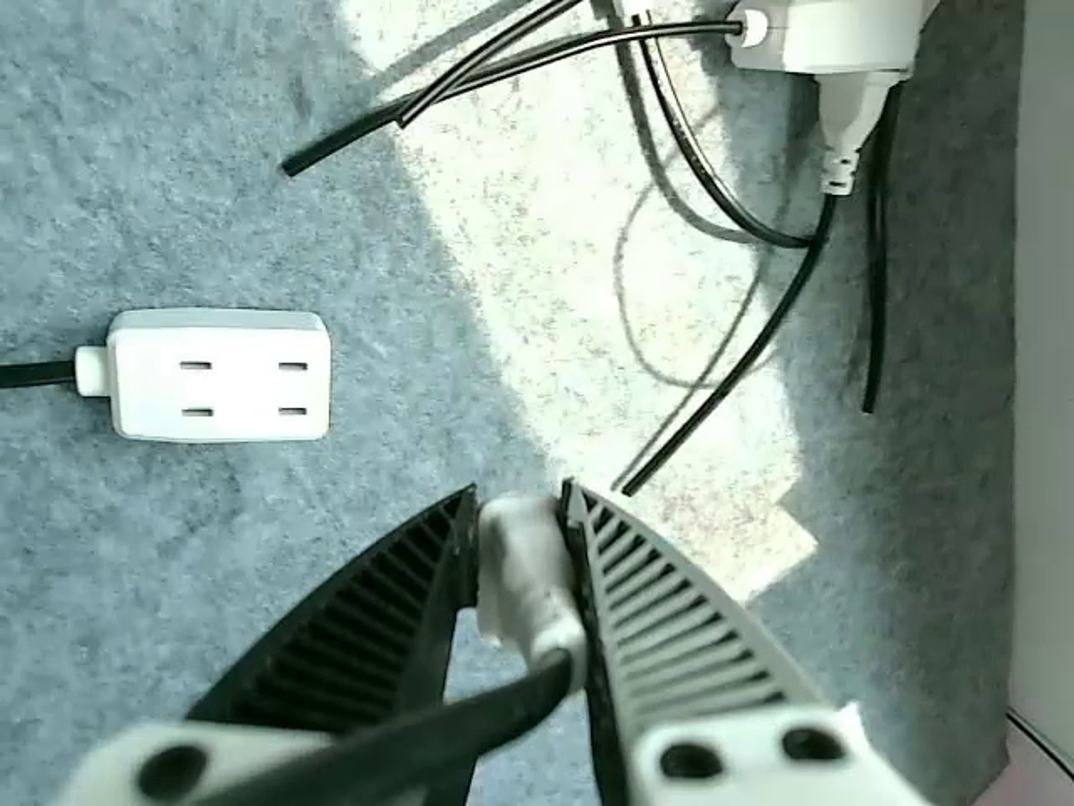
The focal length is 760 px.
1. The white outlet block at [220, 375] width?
Roughly 3.5 centimetres
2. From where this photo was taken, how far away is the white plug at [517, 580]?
Roughly 11.5 centimetres
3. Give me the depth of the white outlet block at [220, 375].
Roughly 19.9 centimetres
